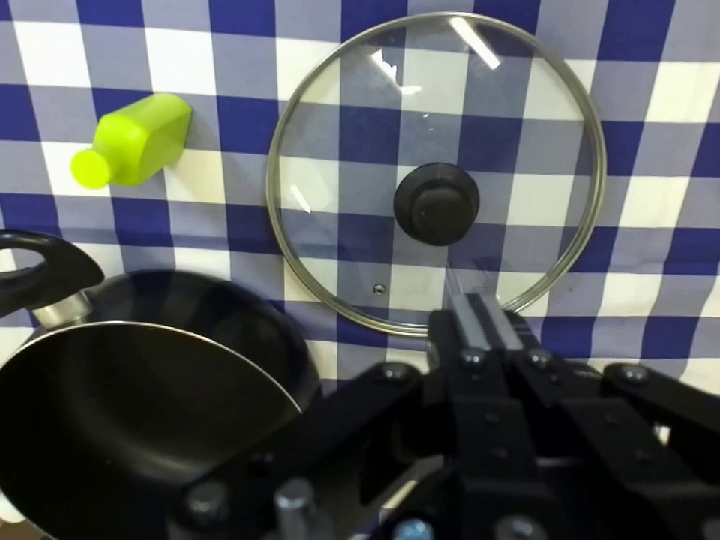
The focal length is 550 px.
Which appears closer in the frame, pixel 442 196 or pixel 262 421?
pixel 442 196

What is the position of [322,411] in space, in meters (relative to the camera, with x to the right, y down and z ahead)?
(-0.007, 0.027, 0.106)

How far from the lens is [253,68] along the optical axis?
15.08 inches

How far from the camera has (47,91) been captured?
0.40 metres

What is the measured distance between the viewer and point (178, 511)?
0.261 feet

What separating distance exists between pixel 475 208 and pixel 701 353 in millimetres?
271

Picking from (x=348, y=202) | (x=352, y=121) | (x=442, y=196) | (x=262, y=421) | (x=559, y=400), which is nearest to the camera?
(x=559, y=400)

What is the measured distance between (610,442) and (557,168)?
1.129ft

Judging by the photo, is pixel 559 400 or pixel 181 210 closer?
pixel 559 400

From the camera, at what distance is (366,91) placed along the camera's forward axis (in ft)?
1.25

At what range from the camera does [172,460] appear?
0.53m

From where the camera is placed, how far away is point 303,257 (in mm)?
449

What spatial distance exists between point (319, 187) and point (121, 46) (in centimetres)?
16.5

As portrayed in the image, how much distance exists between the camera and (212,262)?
45.7 cm

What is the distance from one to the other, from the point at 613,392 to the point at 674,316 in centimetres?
40.4

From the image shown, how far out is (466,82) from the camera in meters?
0.38

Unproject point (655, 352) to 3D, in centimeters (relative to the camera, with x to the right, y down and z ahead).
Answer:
(25.9, 7.3, 47.9)

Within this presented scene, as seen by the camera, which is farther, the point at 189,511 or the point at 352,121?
the point at 352,121

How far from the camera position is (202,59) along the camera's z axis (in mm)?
383

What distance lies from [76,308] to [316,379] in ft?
0.63

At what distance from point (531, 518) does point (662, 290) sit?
44.4 centimetres

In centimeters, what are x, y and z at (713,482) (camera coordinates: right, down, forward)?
(6.9, 4.1, 10.6)

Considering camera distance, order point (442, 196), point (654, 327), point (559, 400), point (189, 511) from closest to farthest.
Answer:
point (189, 511) < point (559, 400) < point (442, 196) < point (654, 327)
